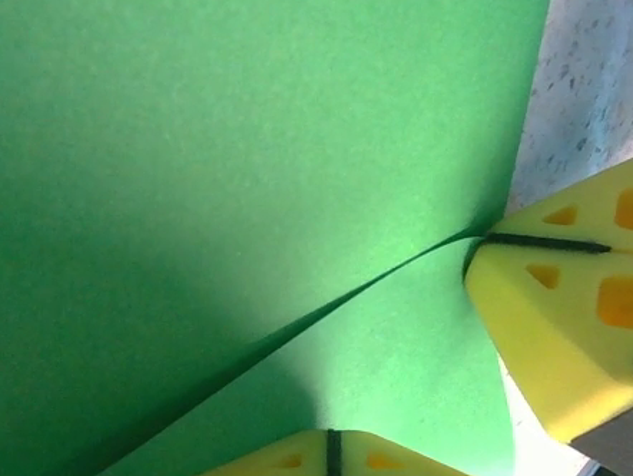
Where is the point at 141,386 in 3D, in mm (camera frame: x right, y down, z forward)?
(-21, 18, 67)

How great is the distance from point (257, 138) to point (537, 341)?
0.207 ft

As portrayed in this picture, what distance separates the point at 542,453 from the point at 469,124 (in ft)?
0.627

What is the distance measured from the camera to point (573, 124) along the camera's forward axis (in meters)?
0.124

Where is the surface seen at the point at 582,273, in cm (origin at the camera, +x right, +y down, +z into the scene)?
(4.6, 0.6, 9.5)

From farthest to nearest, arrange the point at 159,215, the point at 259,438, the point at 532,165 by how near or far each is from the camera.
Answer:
the point at 532,165, the point at 259,438, the point at 159,215

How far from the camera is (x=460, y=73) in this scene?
8.7cm

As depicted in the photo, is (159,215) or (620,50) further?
(620,50)

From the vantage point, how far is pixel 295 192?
73 millimetres

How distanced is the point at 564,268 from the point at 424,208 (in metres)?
0.028

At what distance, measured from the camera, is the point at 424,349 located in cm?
10.9

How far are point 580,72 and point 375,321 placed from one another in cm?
7.1

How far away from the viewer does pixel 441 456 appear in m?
0.135

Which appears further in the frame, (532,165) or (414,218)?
(532,165)

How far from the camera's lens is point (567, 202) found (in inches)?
4.20

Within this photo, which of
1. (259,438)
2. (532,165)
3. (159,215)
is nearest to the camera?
(159,215)

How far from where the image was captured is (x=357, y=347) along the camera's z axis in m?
0.094

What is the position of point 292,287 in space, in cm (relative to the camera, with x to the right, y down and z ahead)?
(-0.3, 0.7, 7.9)

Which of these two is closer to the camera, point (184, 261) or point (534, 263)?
point (184, 261)

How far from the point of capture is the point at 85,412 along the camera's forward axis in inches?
2.49

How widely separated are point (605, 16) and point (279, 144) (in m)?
0.087

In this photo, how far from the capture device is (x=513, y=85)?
9.9cm
